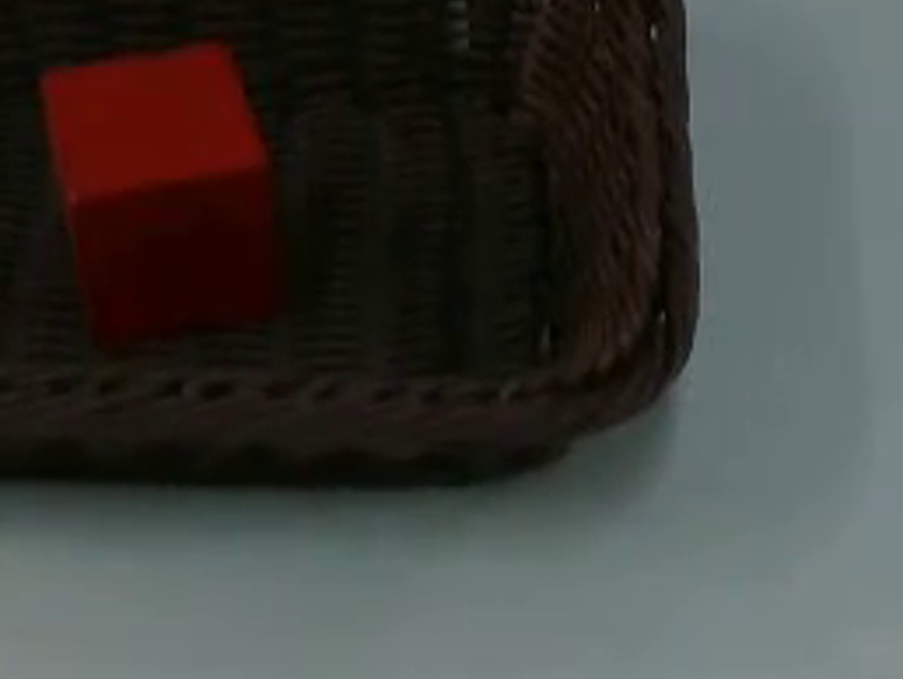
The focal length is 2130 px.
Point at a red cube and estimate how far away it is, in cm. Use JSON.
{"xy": [159, 145], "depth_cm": 50.9}
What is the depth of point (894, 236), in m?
0.563
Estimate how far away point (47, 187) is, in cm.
57.6
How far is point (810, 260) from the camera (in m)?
0.559
